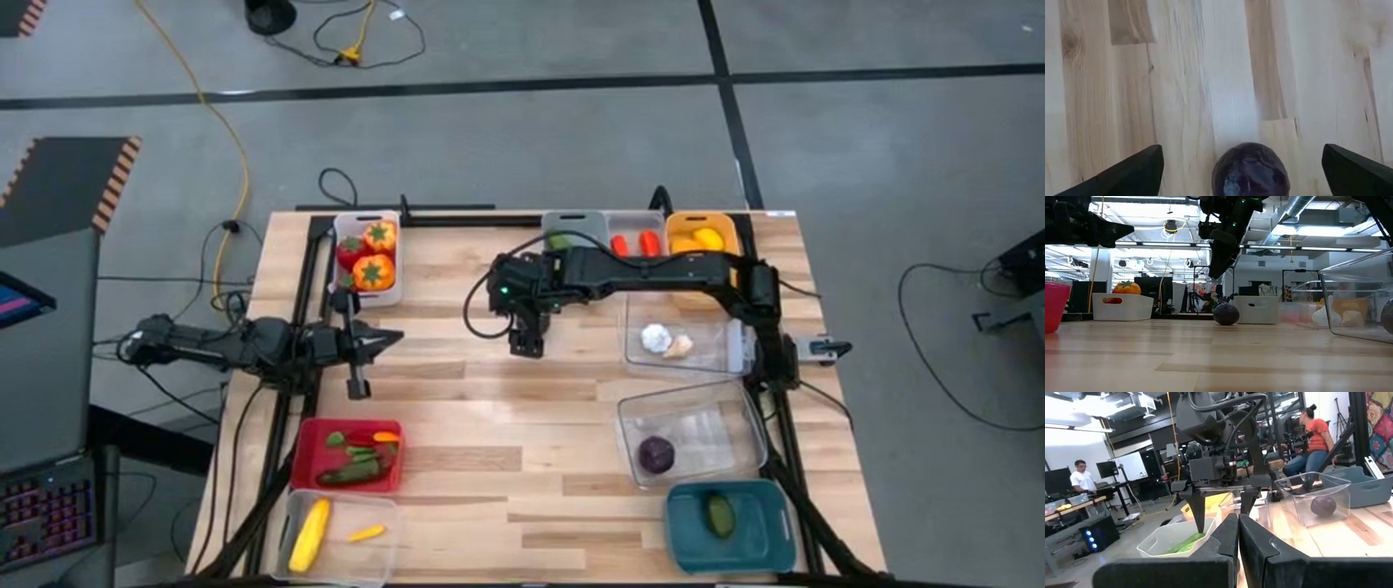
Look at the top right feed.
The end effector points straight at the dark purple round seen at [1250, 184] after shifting 10 millimetres right and 55 millimetres down.
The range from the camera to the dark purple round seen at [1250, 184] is 177 millimetres.
